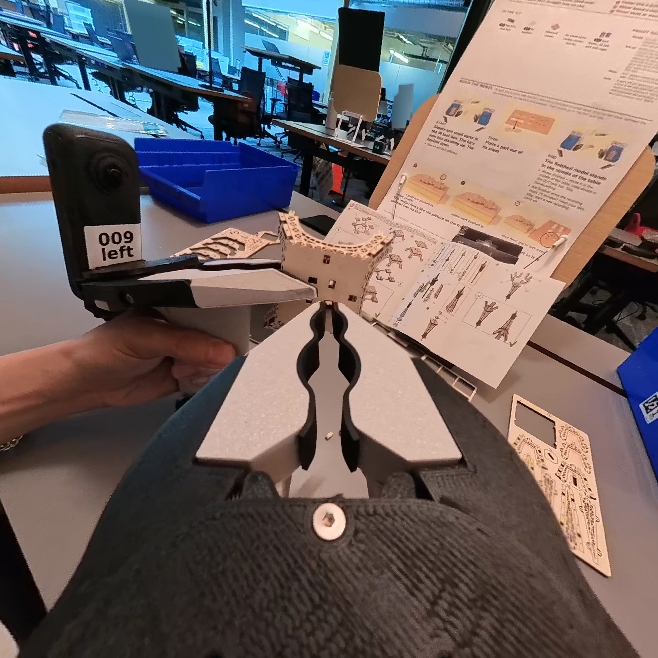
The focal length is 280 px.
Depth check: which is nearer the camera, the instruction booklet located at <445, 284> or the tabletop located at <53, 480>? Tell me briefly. Should be the tabletop.
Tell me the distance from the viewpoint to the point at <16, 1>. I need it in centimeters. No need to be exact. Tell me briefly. That's 403 cm.
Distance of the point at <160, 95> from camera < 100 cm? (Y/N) N
